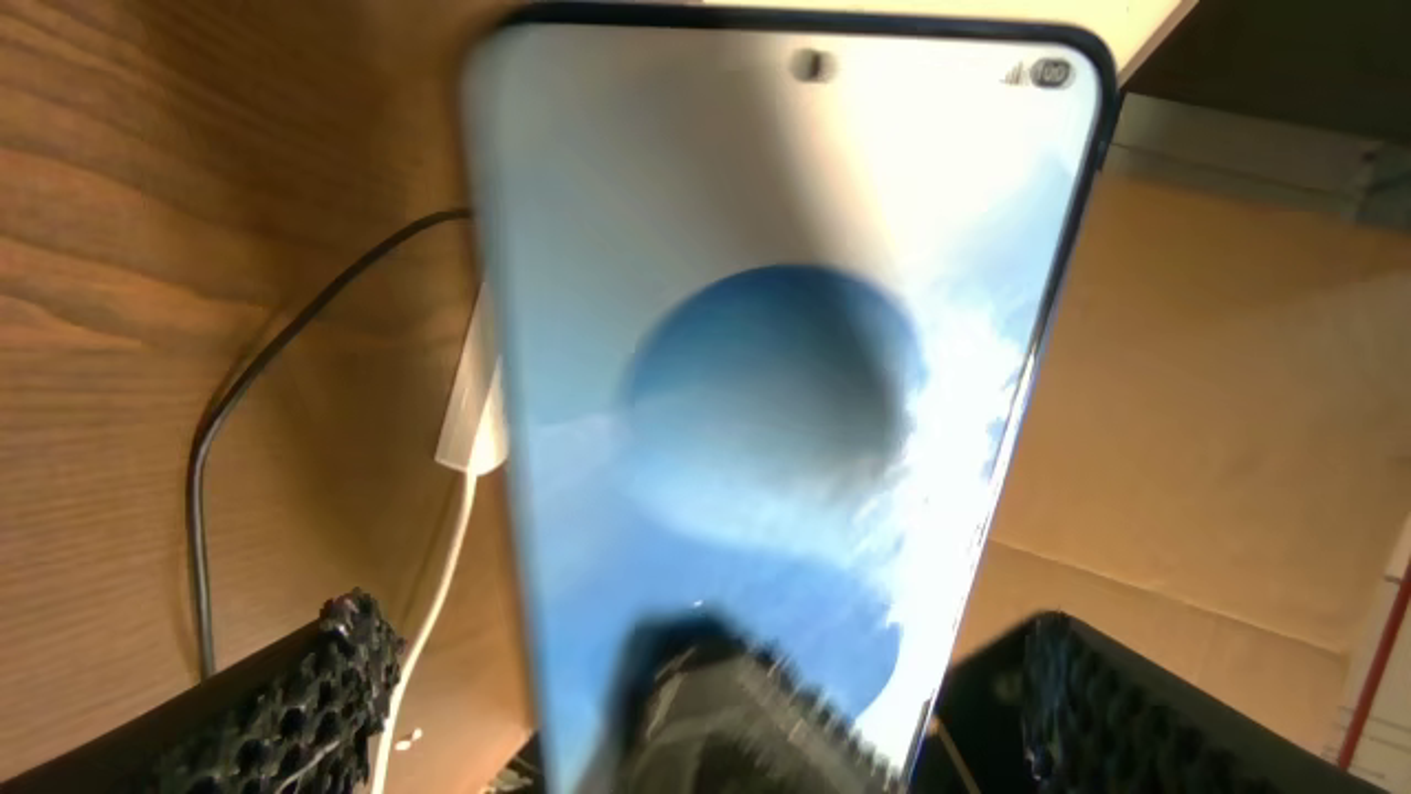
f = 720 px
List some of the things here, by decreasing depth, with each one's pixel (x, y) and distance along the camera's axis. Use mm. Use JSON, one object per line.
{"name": "cardboard box", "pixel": [1211, 470], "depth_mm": 707}
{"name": "white charging cable", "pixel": [472, 442], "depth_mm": 431}

